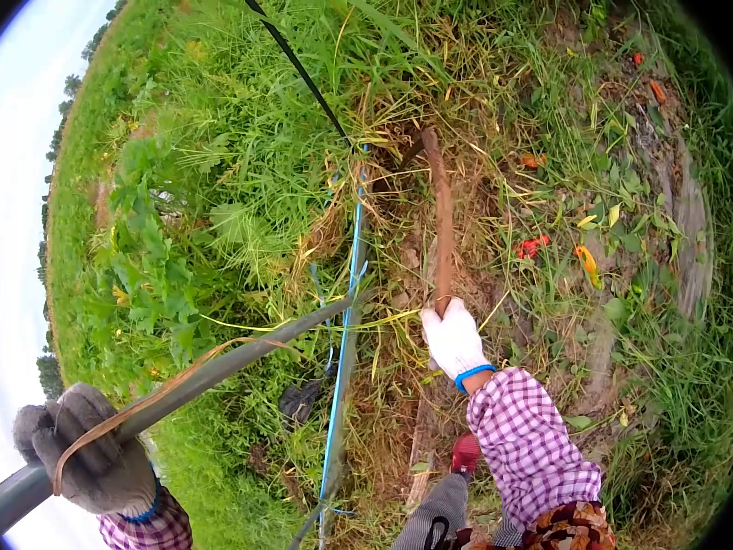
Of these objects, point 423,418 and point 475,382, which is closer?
point 475,382

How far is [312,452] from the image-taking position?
0.939 metres

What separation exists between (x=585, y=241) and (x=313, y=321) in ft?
2.421

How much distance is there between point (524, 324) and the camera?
70.2 centimetres

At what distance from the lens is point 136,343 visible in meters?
0.951

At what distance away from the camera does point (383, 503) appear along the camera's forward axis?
0.863m

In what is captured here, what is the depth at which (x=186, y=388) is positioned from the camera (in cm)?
20.1

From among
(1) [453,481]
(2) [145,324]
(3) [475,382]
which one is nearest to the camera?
(3) [475,382]

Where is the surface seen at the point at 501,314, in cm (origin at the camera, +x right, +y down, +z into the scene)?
(38.5, 11.0, 73.6)

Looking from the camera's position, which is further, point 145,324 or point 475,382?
point 145,324

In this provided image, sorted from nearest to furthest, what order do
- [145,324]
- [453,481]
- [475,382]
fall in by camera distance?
[475,382] → [453,481] → [145,324]

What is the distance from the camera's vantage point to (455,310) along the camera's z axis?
366 mm

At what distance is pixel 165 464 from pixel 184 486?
1.088 feet

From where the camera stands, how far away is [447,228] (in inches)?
17.08

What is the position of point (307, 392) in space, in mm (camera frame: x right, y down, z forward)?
(-200, 398, 887)

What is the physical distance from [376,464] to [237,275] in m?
0.946

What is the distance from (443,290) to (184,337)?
840 mm

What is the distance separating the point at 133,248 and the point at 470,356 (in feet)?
3.529

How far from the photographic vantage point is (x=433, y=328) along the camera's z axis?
367 millimetres

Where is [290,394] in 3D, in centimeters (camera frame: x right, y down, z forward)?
(-29.9, 47.3, 101.5)

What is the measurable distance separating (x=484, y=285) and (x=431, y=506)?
629 mm

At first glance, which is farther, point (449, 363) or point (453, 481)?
point (453, 481)

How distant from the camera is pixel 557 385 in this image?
678 mm
